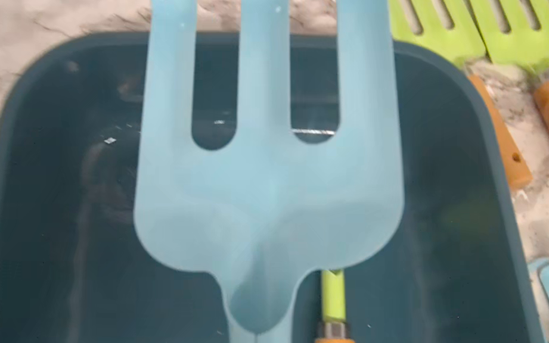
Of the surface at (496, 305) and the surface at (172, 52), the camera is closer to the surface at (172, 52).
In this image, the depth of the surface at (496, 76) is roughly 32.7 cm.
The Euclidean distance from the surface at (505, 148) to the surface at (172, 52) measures 23.8 cm.
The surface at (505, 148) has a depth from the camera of 27.3 cm.
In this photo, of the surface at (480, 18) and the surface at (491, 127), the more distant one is the surface at (480, 18).
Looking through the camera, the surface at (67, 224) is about 22.3 cm away.
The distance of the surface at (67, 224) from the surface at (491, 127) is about 24.0 cm.
